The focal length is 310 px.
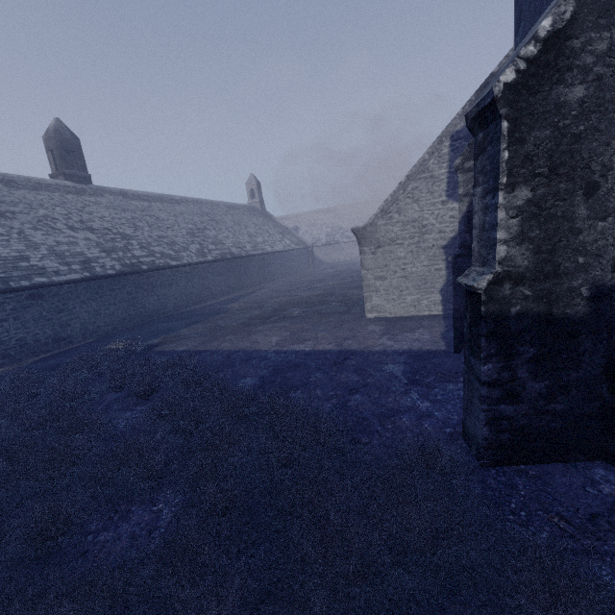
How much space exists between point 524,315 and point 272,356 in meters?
6.39

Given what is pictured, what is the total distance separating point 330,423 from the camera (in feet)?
14.6

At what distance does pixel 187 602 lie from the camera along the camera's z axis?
2438 mm

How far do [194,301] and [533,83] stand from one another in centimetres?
2059

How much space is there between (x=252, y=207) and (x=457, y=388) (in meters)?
38.0

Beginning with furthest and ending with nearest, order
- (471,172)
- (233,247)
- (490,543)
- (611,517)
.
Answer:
(233,247) → (471,172) → (611,517) → (490,543)

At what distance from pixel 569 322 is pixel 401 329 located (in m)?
6.25

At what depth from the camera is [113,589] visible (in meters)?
2.59

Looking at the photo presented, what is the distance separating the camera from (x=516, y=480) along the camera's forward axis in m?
3.44

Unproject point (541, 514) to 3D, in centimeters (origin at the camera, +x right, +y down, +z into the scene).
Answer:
(229, 203, 301)

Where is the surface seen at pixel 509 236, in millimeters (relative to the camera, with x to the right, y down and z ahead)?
(2074, -724, 3152)

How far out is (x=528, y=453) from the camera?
360 cm

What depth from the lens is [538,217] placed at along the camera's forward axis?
3088 mm

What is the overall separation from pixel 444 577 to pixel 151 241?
21811 millimetres

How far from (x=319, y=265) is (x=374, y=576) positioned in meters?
42.7

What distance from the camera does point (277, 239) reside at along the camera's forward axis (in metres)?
34.7

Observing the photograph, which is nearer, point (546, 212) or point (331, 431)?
point (546, 212)

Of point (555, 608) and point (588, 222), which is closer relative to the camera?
point (555, 608)

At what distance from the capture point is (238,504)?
143 inches

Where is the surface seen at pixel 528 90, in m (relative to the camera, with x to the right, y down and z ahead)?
(2.05, -2.01, 2.86)

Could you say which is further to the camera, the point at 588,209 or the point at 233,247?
the point at 233,247

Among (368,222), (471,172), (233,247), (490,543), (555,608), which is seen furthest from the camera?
(233,247)

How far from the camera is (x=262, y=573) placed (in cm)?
246
